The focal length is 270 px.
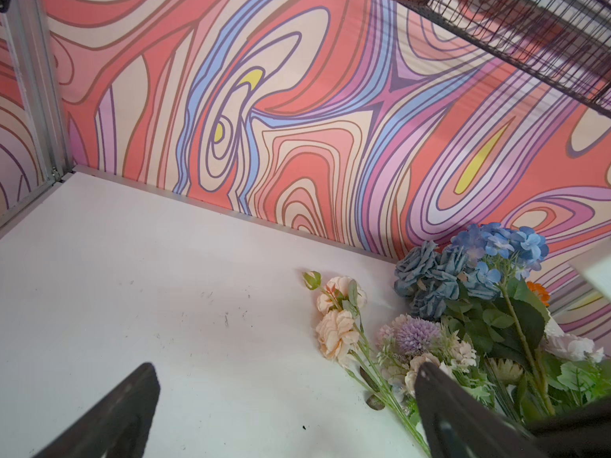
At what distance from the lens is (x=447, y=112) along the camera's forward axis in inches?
18.61

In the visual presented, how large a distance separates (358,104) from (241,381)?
42.7 cm

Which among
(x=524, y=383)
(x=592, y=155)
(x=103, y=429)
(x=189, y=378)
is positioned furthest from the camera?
(x=592, y=155)

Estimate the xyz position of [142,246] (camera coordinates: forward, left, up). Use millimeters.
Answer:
(392, 253, -25)

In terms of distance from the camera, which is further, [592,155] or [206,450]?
[592,155]

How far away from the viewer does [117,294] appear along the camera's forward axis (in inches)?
12.94

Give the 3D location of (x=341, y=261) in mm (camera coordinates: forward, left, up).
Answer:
(553, -71, -62)

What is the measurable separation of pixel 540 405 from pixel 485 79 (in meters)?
0.473

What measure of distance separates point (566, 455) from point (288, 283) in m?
0.348

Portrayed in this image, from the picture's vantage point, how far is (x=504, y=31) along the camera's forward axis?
1.323 ft

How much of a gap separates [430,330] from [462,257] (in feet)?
0.506

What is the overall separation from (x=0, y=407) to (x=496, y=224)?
2.416 feet

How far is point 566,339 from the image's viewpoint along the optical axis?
435 mm

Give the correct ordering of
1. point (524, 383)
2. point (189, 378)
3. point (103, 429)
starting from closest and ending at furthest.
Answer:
1. point (103, 429)
2. point (189, 378)
3. point (524, 383)

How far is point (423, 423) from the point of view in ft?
0.309

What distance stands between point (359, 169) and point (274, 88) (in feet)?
0.689

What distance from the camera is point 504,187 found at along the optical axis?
1.866 feet

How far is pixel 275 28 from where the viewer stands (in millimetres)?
382

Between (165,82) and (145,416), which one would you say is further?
(165,82)

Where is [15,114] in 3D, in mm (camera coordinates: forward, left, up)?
(360, 431, 159)

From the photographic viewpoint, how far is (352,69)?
1.388 ft

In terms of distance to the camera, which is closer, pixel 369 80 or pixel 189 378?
pixel 189 378

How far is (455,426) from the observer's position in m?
0.078
